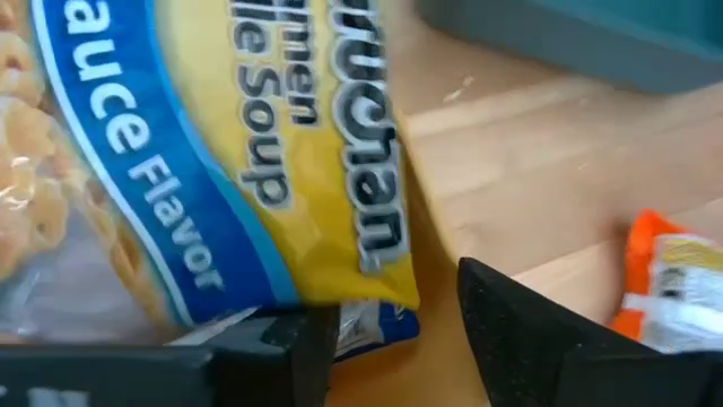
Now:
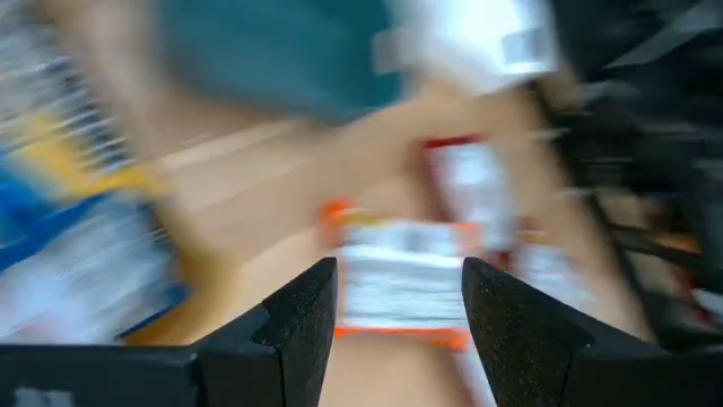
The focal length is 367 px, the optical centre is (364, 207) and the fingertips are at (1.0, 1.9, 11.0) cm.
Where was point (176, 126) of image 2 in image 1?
[434, 75]
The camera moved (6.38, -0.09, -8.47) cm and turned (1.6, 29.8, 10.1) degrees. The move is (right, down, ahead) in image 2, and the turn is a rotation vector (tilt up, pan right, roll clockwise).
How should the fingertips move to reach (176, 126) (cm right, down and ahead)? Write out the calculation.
In image 1: (434, 75)
Lens distortion: small
With the camera's turn undone = (434, 75) rotated by (-1.6, -29.8, -10.1) degrees = (214, 87)
Disparity in y = 87 - 126 = -39 px
Pixels from centre = 87 - 207 = -120 px
Depth = (focal length * move down - pixels from centre * move ahead) / disparity = (367 * (-0.09) - (-120) * (-8.47)) / (-39) = (-33.03 - 1016.4) / (-39) = -1049.43 / (-39) = 26.9 cm
Right of the camera = (x - centre x) * depth / focal length = (176 - 364) * 26.9 / 367 = -13.8 cm
Down from the camera = (y - centre y) * depth / focal length = (126 - 207) * 26.9 / 367 = -5.9 cm
From the fingertips = (right, down, depth) - fingertips = (-13.8, -5.9, 26.9) - (1.0, 1.9, 11.0) = (-14.8, -7.8, 15.9) cm
Between the fingers? no
